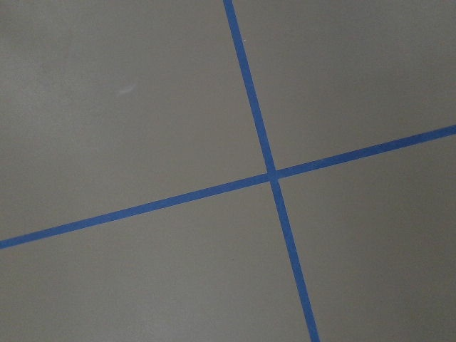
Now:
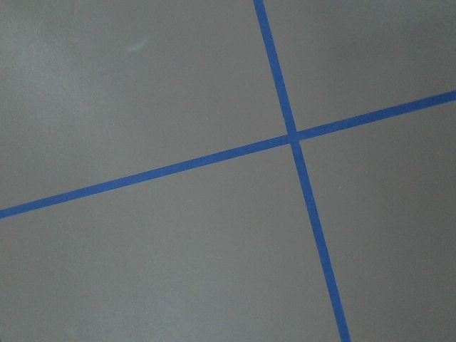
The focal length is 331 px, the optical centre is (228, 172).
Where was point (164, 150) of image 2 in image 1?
[152, 187]
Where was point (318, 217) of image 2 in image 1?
[296, 250]
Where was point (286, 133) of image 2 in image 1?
[265, 172]
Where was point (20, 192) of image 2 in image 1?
[16, 225]
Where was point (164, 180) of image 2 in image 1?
[153, 215]
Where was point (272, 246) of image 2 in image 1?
[254, 277]
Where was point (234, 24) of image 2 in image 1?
[217, 70]
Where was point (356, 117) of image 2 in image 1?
[330, 157]
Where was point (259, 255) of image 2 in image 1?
[242, 285]
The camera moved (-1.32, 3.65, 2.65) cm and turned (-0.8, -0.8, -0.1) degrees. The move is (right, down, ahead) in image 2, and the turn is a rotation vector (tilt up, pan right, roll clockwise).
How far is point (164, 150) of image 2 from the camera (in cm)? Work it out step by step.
In image 1: (152, 187)
Lens distortion: small
Without the rotation = (152, 187) rotated by (0.8, 0.8, 0.1) degrees = (157, 182)
Disparity in y = 182 - 150 = 32 px
Pixels from centre = 182 - 172 = 10 px
Depth = (focal length * move down - pixels from centre * move ahead) / disparity = (331 * 3.65 - 10 * 2.65) / 32 = (1208.15 - 26.5) / 32 = 1181.65 / 32 = 36.9 cm
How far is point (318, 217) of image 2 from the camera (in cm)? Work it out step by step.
In image 1: (296, 250)
Lens distortion: small
Without the rotation = (296, 250) rotated by (0.8, 0.8, 0.1) degrees = (300, 245)
Disparity in y = 245 - 217 = 28 px
Pixels from centre = 245 - 172 = 73 px
Depth = (focal length * move down - pixels from centre * move ahead) / disparity = (331 * 3.65 - 73 * 2.65) / 28 = (1208.15 - 193.45) / 28 = 1014.7 / 28 = 36.2 cm
